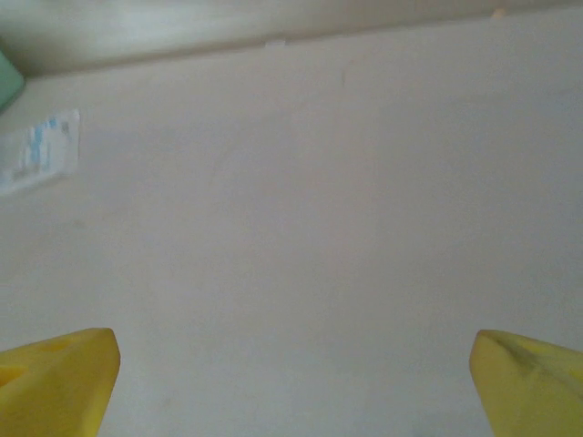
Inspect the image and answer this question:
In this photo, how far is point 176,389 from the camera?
186mm

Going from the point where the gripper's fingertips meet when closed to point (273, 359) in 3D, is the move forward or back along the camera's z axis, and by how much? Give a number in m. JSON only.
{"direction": "forward", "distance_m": 0.092}

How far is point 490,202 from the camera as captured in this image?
0.218 metres

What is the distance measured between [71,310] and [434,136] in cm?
27.4

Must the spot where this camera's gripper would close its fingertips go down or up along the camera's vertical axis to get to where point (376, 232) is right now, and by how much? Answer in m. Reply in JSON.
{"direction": "up", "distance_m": 0.025}

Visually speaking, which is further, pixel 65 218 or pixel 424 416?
pixel 65 218

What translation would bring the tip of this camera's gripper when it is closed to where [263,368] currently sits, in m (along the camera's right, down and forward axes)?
(-0.015, 0.044, 0.090)

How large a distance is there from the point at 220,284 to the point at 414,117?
190 millimetres

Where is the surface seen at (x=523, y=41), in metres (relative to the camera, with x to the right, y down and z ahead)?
(0.203, -0.154, 0.308)

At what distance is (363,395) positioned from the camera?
0.168m

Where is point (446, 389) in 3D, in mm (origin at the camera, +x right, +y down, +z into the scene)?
(72, 79, 164)

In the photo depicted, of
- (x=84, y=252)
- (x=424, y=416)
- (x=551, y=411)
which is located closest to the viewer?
(x=551, y=411)

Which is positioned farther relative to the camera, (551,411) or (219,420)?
(219,420)

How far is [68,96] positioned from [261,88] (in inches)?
9.03

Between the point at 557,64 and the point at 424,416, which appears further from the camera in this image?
the point at 557,64

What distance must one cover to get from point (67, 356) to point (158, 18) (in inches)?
17.01

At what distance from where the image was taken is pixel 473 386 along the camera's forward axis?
0.535 ft

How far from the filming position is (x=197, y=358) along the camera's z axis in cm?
19.3

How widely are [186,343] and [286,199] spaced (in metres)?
0.111

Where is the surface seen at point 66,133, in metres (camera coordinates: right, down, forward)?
(-0.218, -0.083, 0.345)

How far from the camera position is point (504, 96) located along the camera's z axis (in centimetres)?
27.1

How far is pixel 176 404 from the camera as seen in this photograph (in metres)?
0.181

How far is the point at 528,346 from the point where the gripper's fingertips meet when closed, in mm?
55

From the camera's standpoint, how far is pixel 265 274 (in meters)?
0.217

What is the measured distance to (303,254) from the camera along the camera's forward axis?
220 millimetres

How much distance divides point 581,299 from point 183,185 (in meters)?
0.257

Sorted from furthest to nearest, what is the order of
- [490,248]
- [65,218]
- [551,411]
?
[65,218]
[490,248]
[551,411]
